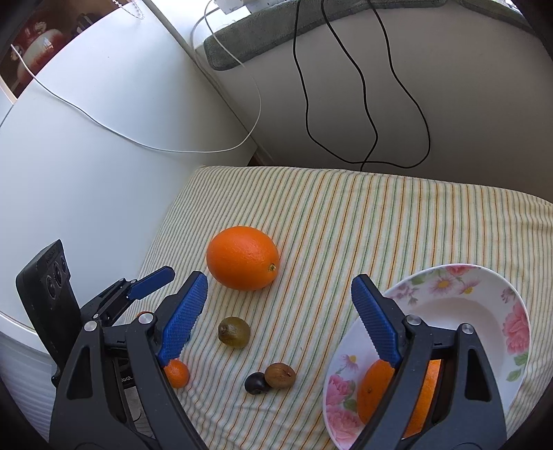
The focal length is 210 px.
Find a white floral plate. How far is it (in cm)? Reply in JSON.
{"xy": [448, 296], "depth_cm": 11.3}
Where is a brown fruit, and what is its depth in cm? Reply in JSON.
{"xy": [279, 375], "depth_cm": 14.2}
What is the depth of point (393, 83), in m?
0.231
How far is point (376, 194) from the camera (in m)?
0.205
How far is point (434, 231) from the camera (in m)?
0.158
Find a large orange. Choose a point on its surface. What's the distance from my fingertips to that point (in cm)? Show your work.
Where the fingertips would meet: at (279, 278), depth ≈ 12.9 cm
Large orange: at (242, 257), depth ≈ 18.3 cm
Ahead = object depth - fingertip depth = 18.3 - 12.9 = 5.4 cm
Right of the fingertips ≈ -3.2 cm
Down from the fingertips ≈ -0.4 cm
Straight-line distance = sqrt(ahead^2 + right^2 + down^2) = sqrt(5.4^2 + (-3.2)^2 + (-0.4)^2) = 6.3 cm
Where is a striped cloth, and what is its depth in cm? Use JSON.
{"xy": [335, 225], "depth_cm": 21.0}
